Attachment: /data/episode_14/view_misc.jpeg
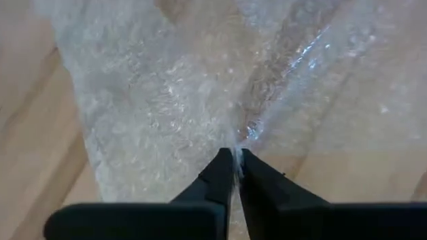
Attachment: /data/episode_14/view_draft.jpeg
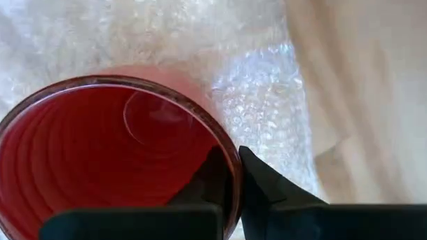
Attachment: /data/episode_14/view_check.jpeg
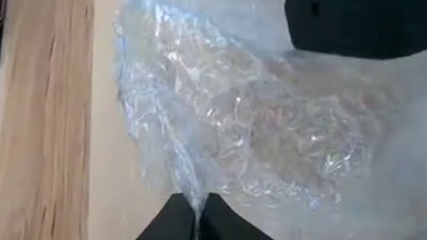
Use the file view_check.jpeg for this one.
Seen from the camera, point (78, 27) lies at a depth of 225 millimetres.
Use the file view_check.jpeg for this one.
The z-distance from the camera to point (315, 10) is 132 millimetres.
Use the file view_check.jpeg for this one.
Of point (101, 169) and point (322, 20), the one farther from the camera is point (101, 169).
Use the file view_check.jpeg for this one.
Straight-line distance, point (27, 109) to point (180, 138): 83 millimetres.
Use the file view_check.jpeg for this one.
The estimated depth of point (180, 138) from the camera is 198 millimetres.
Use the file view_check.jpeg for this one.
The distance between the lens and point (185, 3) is 228 millimetres.
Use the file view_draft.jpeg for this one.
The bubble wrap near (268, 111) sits 178 millimetres from the camera.
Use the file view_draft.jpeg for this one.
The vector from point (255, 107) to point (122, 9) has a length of 113 millimetres.
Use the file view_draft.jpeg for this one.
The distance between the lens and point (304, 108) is 180 millimetres.
